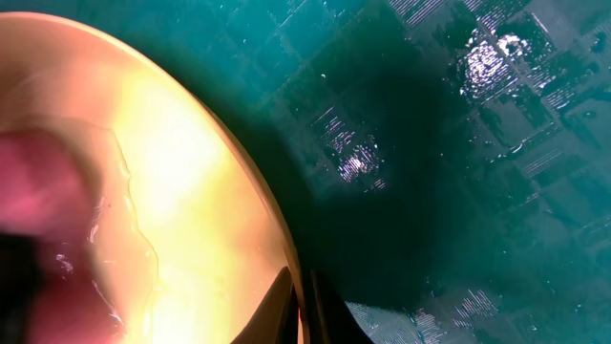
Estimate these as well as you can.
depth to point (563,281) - 8 cm
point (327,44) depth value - 8 cm
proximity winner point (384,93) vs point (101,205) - point (384,93)
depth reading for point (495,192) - 8 cm
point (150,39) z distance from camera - 10 cm
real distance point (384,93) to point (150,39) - 8 cm
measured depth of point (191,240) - 11 cm
